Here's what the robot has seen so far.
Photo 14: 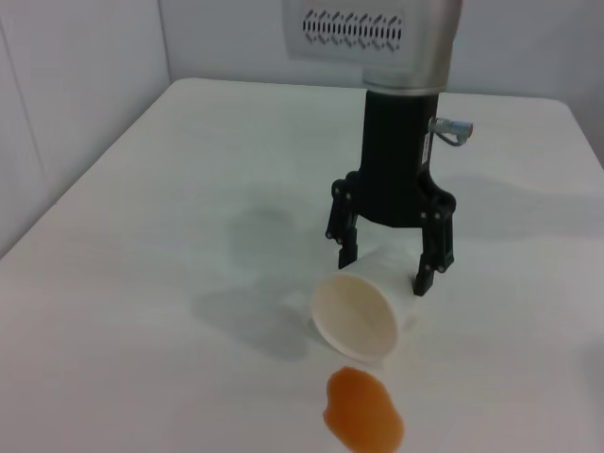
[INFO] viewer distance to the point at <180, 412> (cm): 39.2
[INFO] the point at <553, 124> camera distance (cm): 77.5
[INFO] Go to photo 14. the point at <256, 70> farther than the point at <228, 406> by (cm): 48.2
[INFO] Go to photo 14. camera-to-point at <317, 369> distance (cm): 42.4
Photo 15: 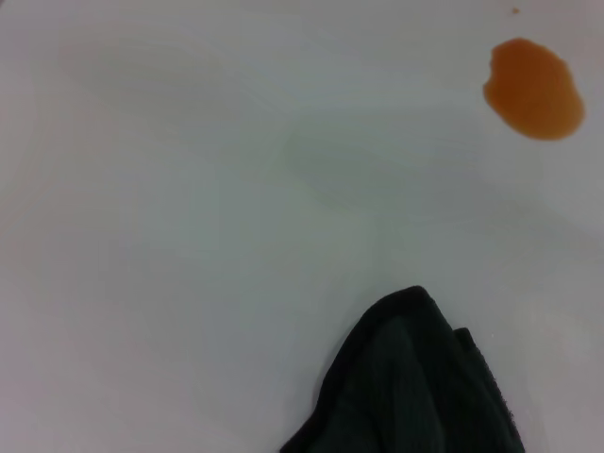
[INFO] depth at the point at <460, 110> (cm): 31.1
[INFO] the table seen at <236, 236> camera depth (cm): 27.8
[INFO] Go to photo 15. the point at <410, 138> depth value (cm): 30.3
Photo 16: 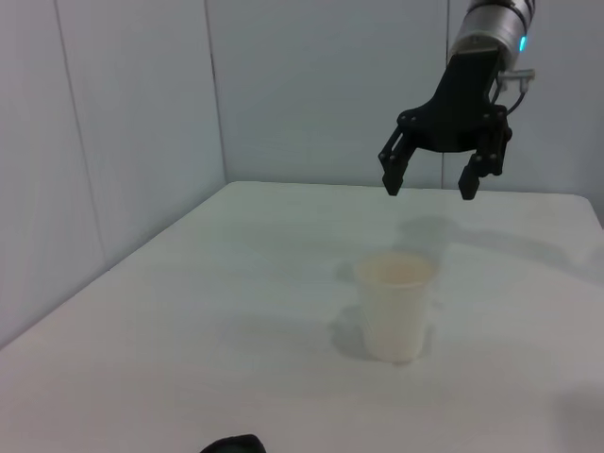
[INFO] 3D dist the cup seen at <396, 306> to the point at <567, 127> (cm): 53.0
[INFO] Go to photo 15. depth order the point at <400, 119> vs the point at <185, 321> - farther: point at <400, 119>
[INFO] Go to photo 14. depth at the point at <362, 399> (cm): 40.2
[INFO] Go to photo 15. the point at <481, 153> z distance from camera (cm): 29.6
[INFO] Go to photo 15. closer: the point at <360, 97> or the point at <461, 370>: point at <461, 370>
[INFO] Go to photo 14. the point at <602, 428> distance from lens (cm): 38.5
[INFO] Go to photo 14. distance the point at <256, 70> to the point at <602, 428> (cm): 67.4
